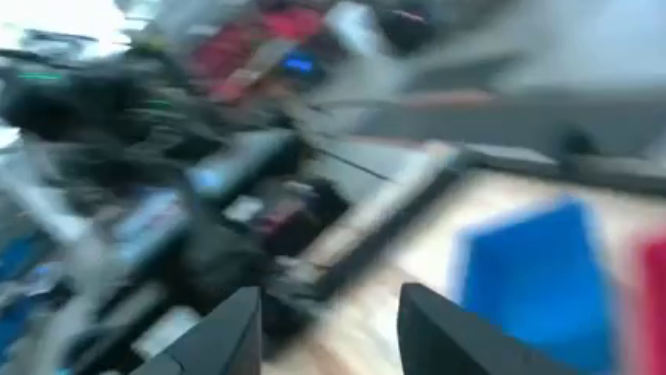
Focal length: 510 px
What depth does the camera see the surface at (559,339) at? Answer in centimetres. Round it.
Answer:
Maybe 40 centimeters.
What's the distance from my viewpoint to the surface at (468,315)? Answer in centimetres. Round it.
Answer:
Looks like 9 centimeters.
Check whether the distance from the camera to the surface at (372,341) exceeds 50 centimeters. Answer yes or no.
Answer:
Yes
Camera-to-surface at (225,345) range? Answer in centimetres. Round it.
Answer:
7 centimeters.
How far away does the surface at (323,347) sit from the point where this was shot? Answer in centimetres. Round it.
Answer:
I'd say 70 centimeters.
